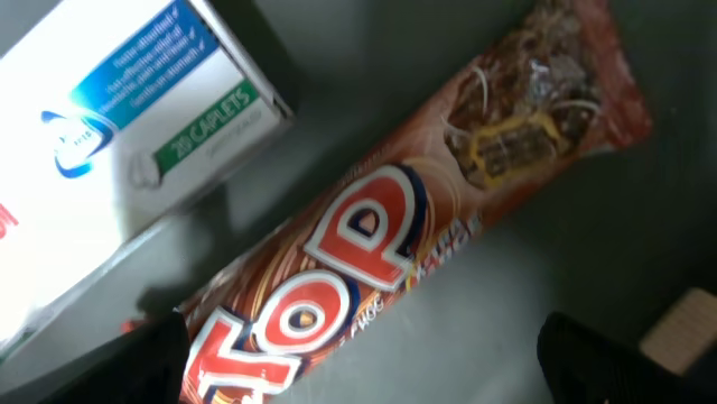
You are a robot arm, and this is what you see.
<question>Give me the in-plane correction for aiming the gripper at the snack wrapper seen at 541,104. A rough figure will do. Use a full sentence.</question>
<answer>Depth aside, aligning with the snack wrapper seen at 541,104 needs a move of 5 cm to the right and 5 cm up.</answer>
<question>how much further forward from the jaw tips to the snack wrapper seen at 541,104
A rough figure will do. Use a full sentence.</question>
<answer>The approach-axis offset between the TCP and the snack wrapper seen at 541,104 is 3 cm.</answer>
